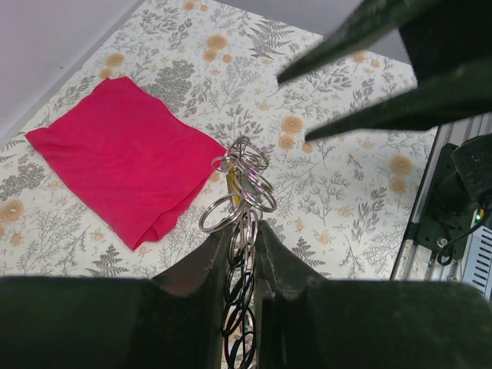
Question: distance gripper fingertips→the red cloth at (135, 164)?
Options: 40.9 centimeters | 76.0 centimeters | 22.0 centimeters
Answer: 40.9 centimeters

